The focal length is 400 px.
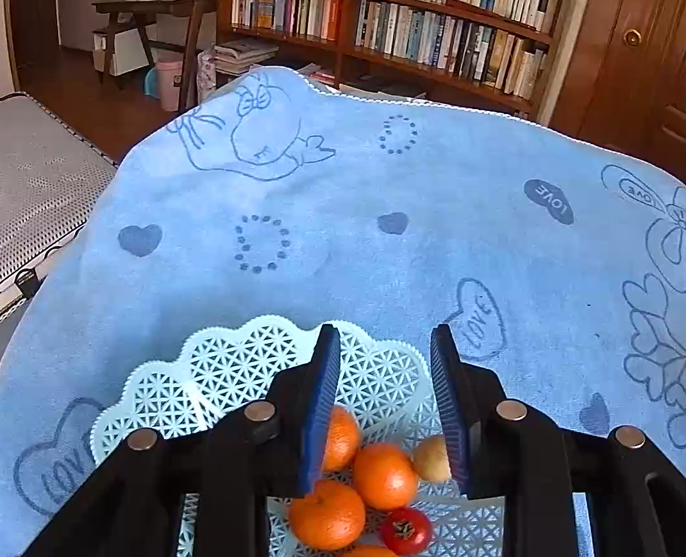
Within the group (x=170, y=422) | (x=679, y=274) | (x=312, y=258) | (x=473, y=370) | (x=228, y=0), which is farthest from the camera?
(x=228, y=0)

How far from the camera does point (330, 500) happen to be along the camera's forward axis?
6.93 inches

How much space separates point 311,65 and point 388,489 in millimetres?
1890

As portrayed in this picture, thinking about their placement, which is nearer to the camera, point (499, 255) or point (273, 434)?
point (273, 434)

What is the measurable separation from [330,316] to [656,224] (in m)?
0.464

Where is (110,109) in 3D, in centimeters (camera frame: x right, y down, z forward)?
(-163.8, -109.6, 219.7)

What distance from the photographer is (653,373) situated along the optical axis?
0.884 feet

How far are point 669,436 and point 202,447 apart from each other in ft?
1.139

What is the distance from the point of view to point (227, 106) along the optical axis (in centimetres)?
35.4

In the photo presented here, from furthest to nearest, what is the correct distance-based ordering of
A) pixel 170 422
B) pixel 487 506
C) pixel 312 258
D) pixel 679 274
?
pixel 679 274
pixel 312 258
pixel 170 422
pixel 487 506

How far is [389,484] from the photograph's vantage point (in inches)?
7.27

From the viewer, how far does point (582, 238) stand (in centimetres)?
38.4

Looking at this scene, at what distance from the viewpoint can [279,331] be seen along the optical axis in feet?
0.760

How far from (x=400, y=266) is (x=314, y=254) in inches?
2.90

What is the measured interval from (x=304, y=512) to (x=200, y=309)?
0.509 ft

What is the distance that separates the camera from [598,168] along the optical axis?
0.486 metres

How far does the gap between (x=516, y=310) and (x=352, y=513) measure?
22.0cm

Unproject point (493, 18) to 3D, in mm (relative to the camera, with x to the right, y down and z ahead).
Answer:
(498, -877, 1052)

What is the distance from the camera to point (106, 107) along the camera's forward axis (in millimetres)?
2228

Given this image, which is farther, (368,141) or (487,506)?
(368,141)

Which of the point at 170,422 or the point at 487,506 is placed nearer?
the point at 487,506

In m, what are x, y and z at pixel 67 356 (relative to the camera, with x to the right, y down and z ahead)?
(-0.173, 0.052, 0.200)

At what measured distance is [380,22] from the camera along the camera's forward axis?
1.318 meters
